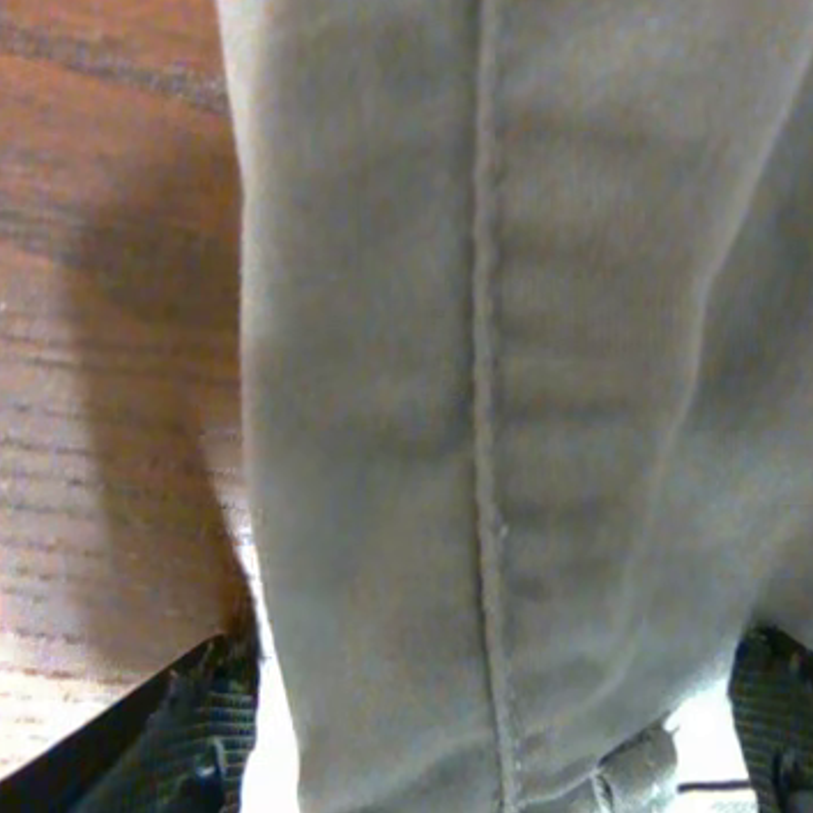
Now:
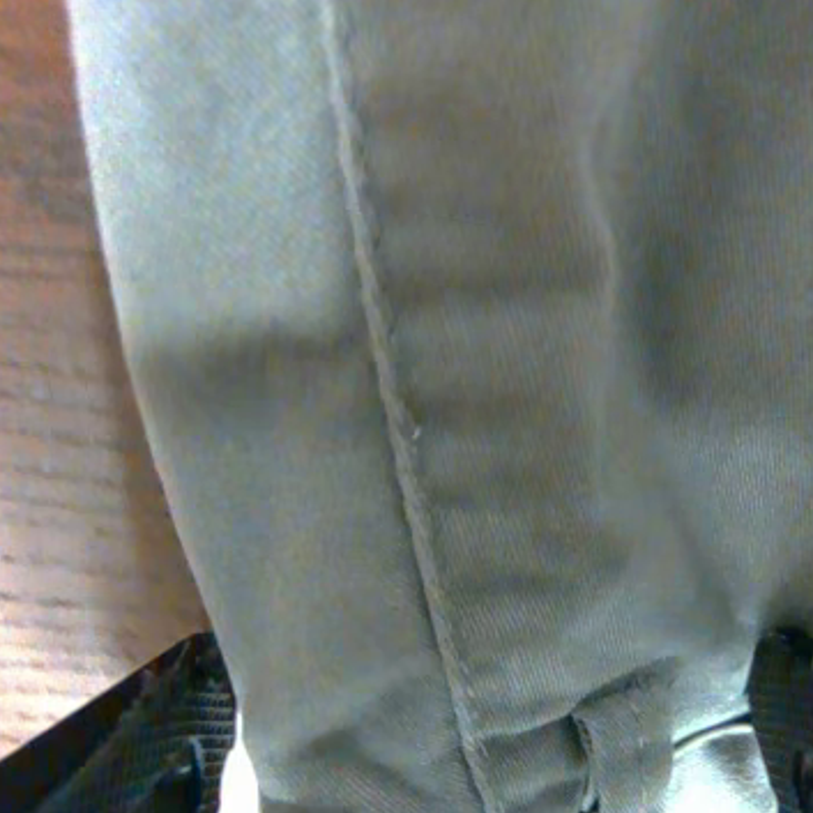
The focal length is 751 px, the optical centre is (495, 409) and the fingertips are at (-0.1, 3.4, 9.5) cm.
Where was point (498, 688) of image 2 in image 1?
[541, 758]
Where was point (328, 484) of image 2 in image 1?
[413, 572]
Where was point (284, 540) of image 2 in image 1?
[363, 619]
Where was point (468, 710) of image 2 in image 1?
[515, 783]
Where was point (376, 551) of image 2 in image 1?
[450, 638]
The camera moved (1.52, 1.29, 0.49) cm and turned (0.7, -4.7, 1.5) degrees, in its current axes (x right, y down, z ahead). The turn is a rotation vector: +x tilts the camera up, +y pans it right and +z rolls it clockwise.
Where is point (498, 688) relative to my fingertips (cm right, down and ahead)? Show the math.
In image 1: (541, 758)
Lens distortion: small
Without the rotation = (541, 758) rotated by (-0.7, 4.7, -1.5) degrees = (613, 770)
Parallax in x = 613 - 498 = 115 px
Pixels from centre = 613 - 495 = 118 px
Depth = (focal length * move right - pixels from centre * move ahead) / parallax = (751 * 1.52 - 118 * 0.49) / 115 = (1141.52 - 57.82) / 115 = 1083.7 / 115 = 9.4 cm
Right of the camera = (x - centre x) * depth / focal length = (498 - 495) * 9.4 / 751 = 0.0 cm
Down from the camera = (y - centre y) * depth / focal length = (688 - 409) * 9.4 / 751 = 3.5 cm
Offset = (right, down, depth) - fingertips = (0.0, 3.5, 9.4) - (-0.1, 3.4, 9.5) = (0.1, 0.1, -0.1) cm
Between the fingers? yes
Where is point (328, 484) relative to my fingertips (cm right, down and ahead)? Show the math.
In image 1: (413, 572)
Lens distortion: small
Without the rotation = (413, 572) rotated by (-0.7, 4.7, -1.5) degrees = (479, 582)
Parallax in x = 479 - 328 = 151 px
Pixels from centre = 479 - 495 = -16 px
Depth = (focal length * move right - pixels from centre * move ahead) / parallax = (751 * 1.52 - (-16) * 0.49) / 151 = (1141.52 - (-7.84)) / 151 = 1149.36 / 151 = 7.6 cm
Right of the camera = (x - centre x) * depth / focal length = (328 - 495) * 7.6 / 751 = -1.7 cm
Down from the camera = (y - centre y) * depth / focal length = (484 - 409) * 7.6 / 751 = 0.8 cm
Offset = (right, down, depth) - fingertips = (-1.7, 0.8, 7.6) - (-0.1, 3.4, 9.5) = (-1.6, -2.6, -1.9) cm
Between the fingers? no
